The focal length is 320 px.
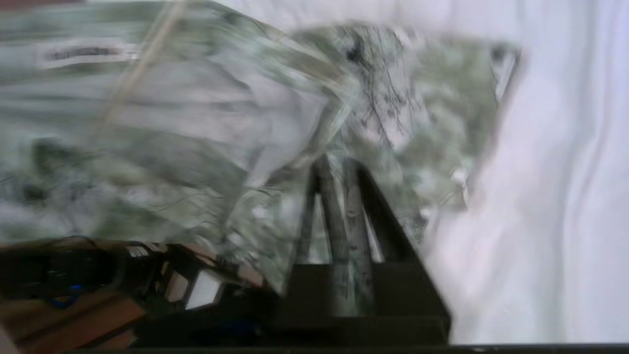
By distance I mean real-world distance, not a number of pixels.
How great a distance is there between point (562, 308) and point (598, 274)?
0.046 meters

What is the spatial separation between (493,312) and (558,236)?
4.15 inches

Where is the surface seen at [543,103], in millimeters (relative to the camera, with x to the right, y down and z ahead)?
(203, -68, 281)

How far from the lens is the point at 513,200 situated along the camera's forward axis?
12.20 inches

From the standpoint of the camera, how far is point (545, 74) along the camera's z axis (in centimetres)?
27.6

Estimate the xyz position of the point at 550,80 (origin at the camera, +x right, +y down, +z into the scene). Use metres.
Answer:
(0.205, -0.086, 0.275)

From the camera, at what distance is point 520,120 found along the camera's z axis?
0.293 meters

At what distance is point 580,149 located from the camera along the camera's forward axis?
27.4 cm

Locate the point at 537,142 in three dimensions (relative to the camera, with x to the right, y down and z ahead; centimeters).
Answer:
(20.4, -3.4, 29.0)

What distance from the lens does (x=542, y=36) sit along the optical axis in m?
0.272

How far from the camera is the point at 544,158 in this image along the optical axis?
29.1cm

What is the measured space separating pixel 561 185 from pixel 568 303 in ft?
0.368

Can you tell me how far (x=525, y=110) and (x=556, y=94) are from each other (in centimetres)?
2.6

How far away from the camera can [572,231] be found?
0.952 feet

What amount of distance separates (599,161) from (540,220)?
70 millimetres

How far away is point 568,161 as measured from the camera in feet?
0.924

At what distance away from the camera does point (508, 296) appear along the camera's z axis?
328 millimetres

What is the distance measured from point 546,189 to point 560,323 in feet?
0.425
